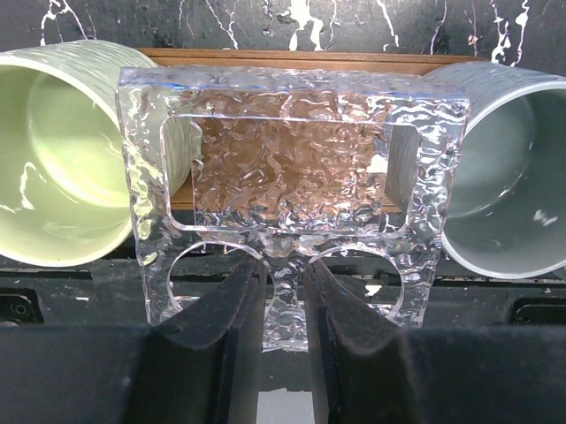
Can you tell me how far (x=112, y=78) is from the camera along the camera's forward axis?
164mm

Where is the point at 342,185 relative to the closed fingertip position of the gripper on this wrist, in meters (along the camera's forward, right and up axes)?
(-0.028, 0.019, 0.027)

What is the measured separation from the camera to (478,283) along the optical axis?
0.321 metres

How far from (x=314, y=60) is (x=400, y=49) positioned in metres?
0.064

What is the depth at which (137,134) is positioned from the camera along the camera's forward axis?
0.111 metres

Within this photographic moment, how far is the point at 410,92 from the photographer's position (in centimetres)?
10.5

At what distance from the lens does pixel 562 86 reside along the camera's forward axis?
14.7 cm

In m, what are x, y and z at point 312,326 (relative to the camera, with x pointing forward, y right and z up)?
(0.104, 0.008, -0.031)

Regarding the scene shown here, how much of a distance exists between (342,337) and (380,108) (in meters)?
0.065

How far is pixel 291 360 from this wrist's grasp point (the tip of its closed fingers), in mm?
228

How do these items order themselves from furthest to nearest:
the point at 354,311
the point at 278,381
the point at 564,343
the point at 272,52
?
the point at 278,381 > the point at 272,52 > the point at 354,311 > the point at 564,343

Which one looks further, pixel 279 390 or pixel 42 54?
pixel 279 390

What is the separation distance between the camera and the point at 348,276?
0.317m

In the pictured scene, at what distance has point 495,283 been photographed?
32.5 centimetres

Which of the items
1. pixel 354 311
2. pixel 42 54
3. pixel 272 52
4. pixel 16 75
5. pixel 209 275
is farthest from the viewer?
pixel 209 275

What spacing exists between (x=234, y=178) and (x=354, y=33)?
0.171 metres

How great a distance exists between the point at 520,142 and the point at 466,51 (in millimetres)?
69

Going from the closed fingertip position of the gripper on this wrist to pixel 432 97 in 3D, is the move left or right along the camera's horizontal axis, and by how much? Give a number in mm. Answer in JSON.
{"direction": "right", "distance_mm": 41}

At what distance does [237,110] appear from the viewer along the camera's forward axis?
0.351ft

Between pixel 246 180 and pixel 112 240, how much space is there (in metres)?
0.084

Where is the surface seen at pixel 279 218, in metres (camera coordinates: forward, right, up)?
(0.125, -0.001, -0.002)

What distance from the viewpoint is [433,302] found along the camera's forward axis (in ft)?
1.075

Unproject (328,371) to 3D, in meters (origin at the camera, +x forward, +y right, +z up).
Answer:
(0.065, 0.008, -0.027)

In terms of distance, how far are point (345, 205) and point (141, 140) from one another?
6.5 cm

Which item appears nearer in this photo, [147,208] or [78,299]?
[147,208]

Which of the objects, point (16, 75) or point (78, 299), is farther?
point (78, 299)

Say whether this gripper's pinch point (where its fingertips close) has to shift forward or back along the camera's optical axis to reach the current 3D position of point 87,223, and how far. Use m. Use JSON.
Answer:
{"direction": "forward", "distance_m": 0.060}
